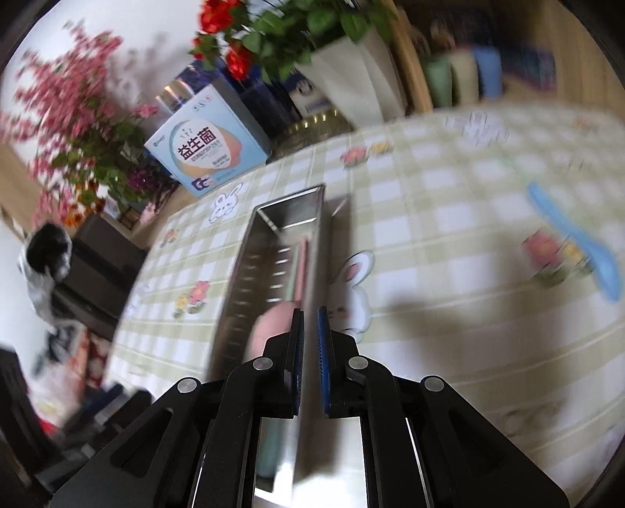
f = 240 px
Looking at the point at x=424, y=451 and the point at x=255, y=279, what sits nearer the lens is the point at x=424, y=451.
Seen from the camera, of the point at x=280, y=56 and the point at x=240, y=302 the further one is the point at x=280, y=56.
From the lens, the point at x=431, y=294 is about 17.1 cm away.
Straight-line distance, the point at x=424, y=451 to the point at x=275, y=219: 28.1 cm.
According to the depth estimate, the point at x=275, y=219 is 29.6 cm from the camera.
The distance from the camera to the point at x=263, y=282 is 26.5 cm.
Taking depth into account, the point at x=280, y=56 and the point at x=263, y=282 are 33.7 cm apart.
